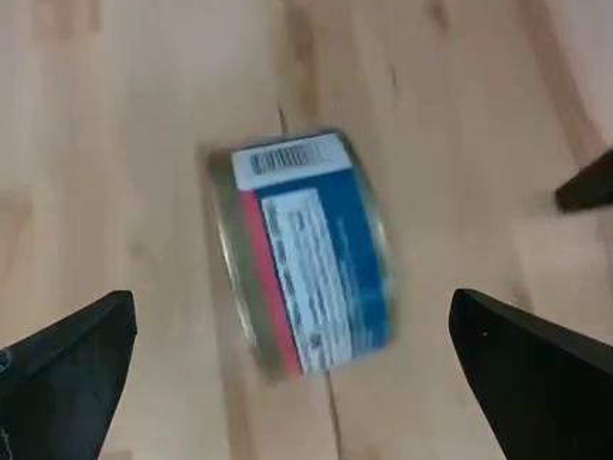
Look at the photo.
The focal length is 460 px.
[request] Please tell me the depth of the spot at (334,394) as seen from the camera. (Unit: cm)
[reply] 19.1 cm
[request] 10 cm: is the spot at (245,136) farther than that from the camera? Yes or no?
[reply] Yes
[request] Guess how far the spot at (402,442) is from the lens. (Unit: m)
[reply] 0.185 m
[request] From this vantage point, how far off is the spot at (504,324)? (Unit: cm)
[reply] 9.2 cm
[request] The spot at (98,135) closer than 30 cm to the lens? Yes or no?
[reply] Yes
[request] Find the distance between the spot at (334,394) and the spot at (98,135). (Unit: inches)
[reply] 6.7 in
